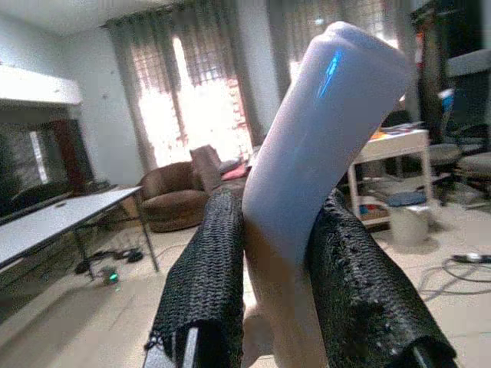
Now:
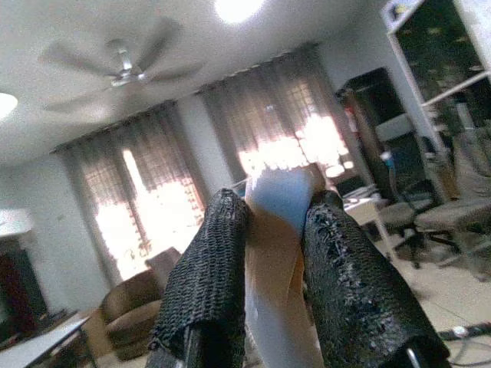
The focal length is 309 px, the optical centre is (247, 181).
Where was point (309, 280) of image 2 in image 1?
on the gripper
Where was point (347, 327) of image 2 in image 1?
on the gripper
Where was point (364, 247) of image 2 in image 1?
on the gripper
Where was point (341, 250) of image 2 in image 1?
on the gripper
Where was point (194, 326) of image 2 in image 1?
on the gripper
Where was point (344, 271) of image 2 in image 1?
on the gripper
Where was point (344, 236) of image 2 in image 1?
on the gripper
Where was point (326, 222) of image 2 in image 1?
on the gripper
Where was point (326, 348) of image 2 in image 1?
on the gripper
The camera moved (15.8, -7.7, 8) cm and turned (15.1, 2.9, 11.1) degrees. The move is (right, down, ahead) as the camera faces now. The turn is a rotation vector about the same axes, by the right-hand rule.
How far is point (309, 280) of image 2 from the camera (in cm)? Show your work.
Match in image 1: it moves with the camera, so can't triangulate
Estimated depth ≈ 7.0 cm
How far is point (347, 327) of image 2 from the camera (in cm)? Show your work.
Match in image 1: it moves with the camera, so can't triangulate
Estimated depth ≈ 5.7 cm
